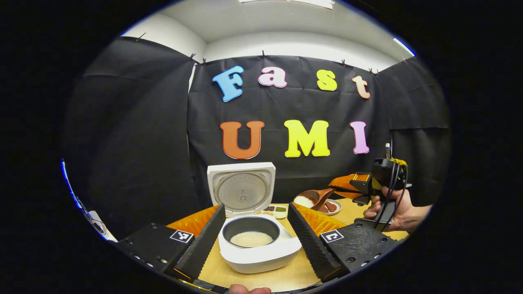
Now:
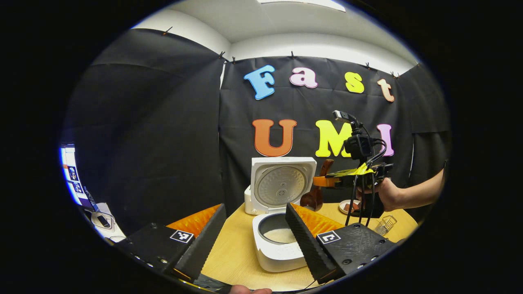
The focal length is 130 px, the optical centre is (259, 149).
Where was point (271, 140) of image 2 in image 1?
[239, 143]
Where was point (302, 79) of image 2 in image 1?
[271, 79]
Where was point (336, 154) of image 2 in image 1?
[306, 154]
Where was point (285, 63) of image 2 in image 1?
[255, 62]
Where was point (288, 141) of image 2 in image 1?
[256, 143]
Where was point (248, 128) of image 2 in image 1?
[216, 131]
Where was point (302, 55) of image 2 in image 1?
[274, 54]
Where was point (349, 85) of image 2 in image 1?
[321, 83]
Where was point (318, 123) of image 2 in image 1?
[286, 123]
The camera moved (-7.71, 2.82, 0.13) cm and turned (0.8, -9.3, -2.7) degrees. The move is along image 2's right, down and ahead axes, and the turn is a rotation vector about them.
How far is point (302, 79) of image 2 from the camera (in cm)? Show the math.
Match in image 1: (271, 79)
Lens distortion: too large to triangulate
Estimated depth ≈ 85.5 cm
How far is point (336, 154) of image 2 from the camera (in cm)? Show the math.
Match in image 1: (306, 154)
Lens distortion: too large to triangulate
Estimated depth ≈ 82.7 cm
